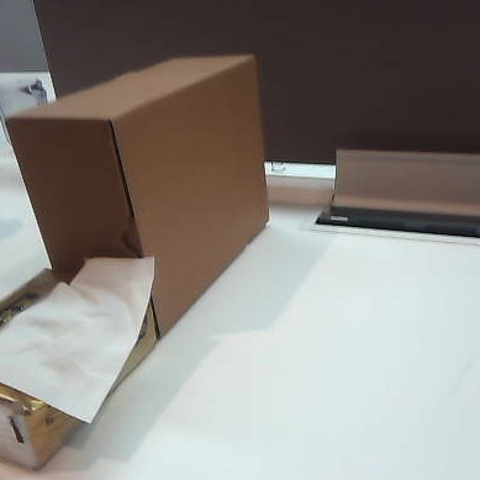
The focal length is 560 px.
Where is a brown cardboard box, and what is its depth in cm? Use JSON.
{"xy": [140, 165], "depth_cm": 38.5}
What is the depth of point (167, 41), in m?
0.70
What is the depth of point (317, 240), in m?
0.58
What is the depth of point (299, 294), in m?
0.49
